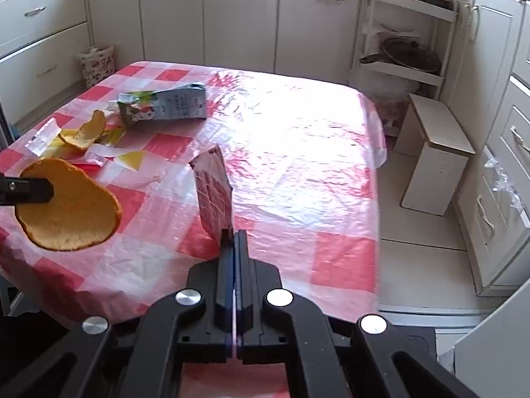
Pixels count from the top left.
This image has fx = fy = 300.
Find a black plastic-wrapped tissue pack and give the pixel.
There isn't a black plastic-wrapped tissue pack in this view.
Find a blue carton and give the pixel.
(x=165, y=104)
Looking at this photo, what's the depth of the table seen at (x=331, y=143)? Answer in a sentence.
From the viewpoint of this photo, the table seen at (x=331, y=143) is 376 millimetres away.
